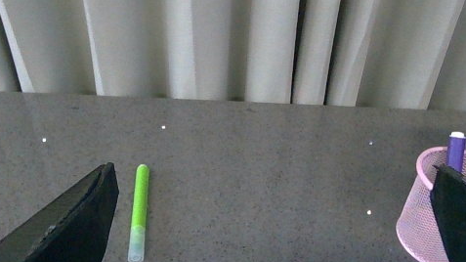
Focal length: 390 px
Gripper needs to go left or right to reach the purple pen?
Right
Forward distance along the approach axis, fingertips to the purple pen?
23.7 cm
